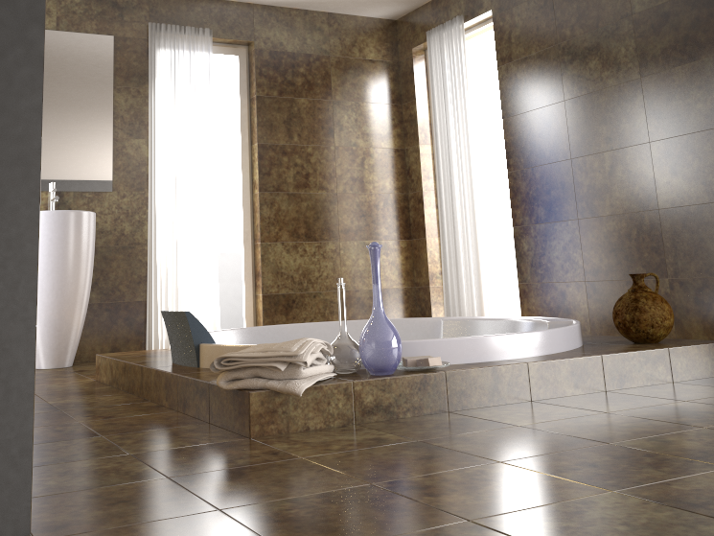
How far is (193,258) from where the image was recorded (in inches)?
222

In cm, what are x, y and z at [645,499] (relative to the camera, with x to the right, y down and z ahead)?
(52, 41, 166)

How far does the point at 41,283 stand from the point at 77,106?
1231 mm

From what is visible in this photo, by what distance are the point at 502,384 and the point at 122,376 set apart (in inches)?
67.5

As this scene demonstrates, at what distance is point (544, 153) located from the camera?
5.18 meters

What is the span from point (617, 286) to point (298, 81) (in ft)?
8.99

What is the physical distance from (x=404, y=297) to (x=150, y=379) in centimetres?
339

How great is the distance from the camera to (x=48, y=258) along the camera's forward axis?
4.81 meters

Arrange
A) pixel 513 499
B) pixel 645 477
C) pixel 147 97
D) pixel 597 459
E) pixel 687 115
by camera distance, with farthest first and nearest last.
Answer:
pixel 147 97 → pixel 687 115 → pixel 597 459 → pixel 645 477 → pixel 513 499

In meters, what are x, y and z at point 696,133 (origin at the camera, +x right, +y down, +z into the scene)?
(1.71, -0.68, 4.22)

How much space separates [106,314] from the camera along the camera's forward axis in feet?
17.7

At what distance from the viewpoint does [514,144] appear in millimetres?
5427

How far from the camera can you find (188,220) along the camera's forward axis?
5645 millimetres

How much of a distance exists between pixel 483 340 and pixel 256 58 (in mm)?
3633

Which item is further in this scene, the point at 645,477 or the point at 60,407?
the point at 60,407

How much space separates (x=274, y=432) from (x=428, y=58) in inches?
167

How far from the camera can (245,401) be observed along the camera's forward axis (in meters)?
2.45

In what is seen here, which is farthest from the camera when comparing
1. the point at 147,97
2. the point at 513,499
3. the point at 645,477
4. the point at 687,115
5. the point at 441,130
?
the point at 441,130

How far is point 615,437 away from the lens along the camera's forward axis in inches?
88.5

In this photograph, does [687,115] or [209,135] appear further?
[209,135]

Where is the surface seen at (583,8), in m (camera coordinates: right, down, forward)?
(1.35, -1.53, 4.80)

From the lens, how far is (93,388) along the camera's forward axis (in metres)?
3.82

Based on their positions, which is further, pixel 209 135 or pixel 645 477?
pixel 209 135
